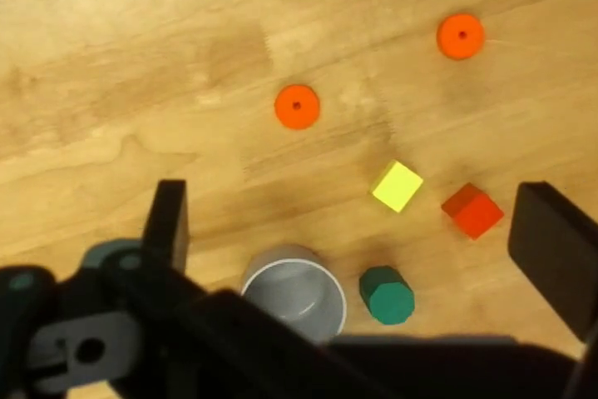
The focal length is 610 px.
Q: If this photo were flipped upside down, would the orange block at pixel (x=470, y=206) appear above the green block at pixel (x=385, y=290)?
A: no
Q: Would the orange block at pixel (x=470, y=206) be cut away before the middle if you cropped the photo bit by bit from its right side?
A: yes
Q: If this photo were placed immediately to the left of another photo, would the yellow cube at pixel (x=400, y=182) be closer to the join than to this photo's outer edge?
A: yes
